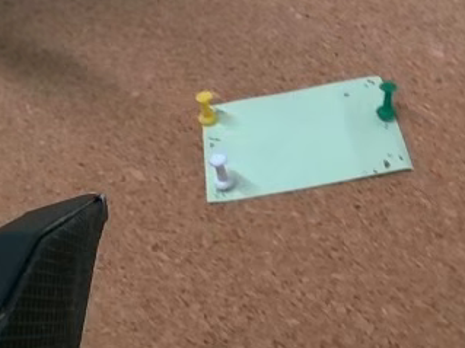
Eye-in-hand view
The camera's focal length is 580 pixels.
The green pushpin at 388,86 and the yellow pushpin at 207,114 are 0.071 m apart.
